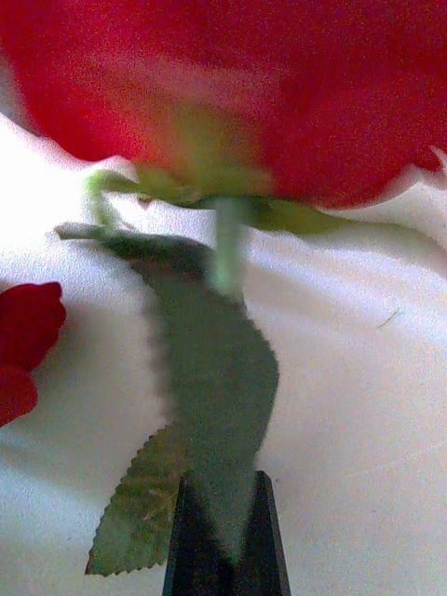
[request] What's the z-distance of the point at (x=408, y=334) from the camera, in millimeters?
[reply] 106 millimeters
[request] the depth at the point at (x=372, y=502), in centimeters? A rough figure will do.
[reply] 10 centimeters
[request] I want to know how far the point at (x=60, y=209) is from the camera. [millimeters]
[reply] 117 millimeters
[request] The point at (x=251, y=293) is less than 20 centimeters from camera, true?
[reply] yes
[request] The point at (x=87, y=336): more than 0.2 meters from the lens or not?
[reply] no
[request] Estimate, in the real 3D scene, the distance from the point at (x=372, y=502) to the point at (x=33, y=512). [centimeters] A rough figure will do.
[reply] 10 centimeters
